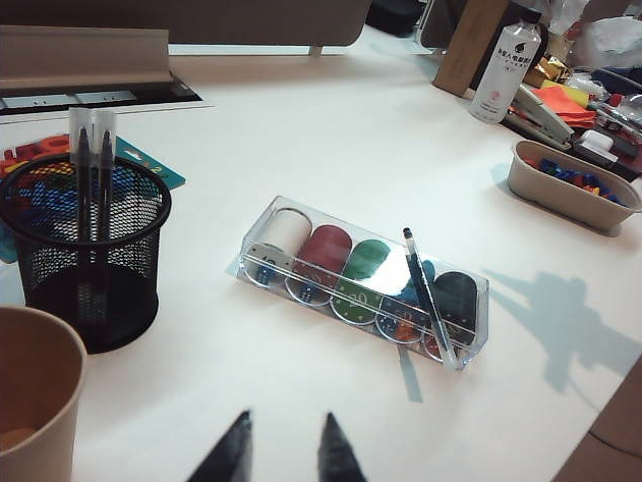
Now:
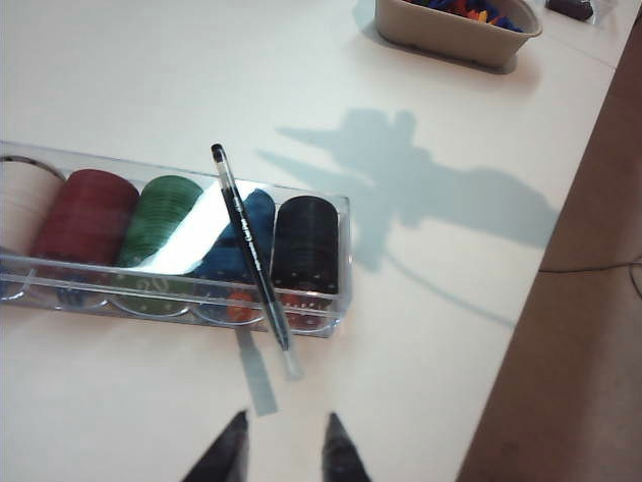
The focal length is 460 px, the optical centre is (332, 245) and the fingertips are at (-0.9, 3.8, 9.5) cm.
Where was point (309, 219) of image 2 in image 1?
[461, 285]
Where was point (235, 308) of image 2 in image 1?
[403, 328]
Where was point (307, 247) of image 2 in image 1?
[459, 301]
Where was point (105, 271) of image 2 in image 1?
[339, 278]
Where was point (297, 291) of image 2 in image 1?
[452, 323]
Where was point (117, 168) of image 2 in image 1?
[347, 227]
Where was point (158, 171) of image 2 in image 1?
[370, 234]
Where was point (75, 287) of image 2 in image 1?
[316, 286]
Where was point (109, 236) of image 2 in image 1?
[341, 262]
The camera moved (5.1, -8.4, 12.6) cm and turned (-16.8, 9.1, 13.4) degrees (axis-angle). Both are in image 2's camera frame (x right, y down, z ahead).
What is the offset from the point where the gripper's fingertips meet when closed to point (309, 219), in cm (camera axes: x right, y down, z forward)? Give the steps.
In image 1: (461, 285)
Lens distortion: small
With the camera's turn undone = (461, 285) rotated by (16.8, -9.1, -13.4) degrees = (377, 128)
Disparity in y = 128 − 219 = -91 px
Pixels from centre = 128 − 245 = -117 px
Depth = (focal length × move down − pixels from centre × move ahead) ÷ disparity = (460 × (-8.4) − (-117) × 12.6) ÷ (-91) = (-3864 − (-1474.2)) ÷ (-91) = -2389.8 ÷ (-91) = 26.3 cm
Right of the camera = (x − centre x) × depth ÷ focal length = (309 − 332) × 26.3 ÷ 460 = -1.3 cm
Down from the camera = (y − centre y) × depth ÷ focal length = (219 − 245) × 26.3 ÷ 460 = -1.5 cm
From the fingertips = (right, down, depth) − fingertips = (-1.3, -1.5, 26.3) − (-0.9, 3.8, 9.5) = (-0.4, -5.3, 16.8) cm
Would closing now pinch that exact spot? no
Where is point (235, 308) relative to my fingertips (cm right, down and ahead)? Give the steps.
In image 1: (403, 328)
Lens distortion: small
With the camera's turn undone = (403, 328) rotated by (16.8, -9.1, -13.4) degrees = (331, 183)
Disparity in y = 183 − 308 = -125 px
Pixels from centre = 183 − 245 = -62 px
Depth = (focal length × move down − pixels from centre × move ahead) ÷ disparity = (460 × (-8.4) − (-62) × 12.6) ÷ (-125) = (-3864 − (-781.2)) ÷ (-125) = -3082.8 ÷ (-125) = 24.7 cm
Right of the camera = (x − centre x) × depth ÷ focal length = (235 − 332) × 24.7 ÷ 460 = -5.2 cm
Down from the camera = (y − centre y) × depth ÷ focal length = (308 − 245) × 24.7 ÷ 460 = 3.4 cm
From the fingertips = (right, down, depth) − fingertips = (-5.2, 3.4, 24.7) − (-0.9, 3.8, 9.5) = (-4.3, -0.4, 15.2) cm
Would closing now pinch that exact spot? no
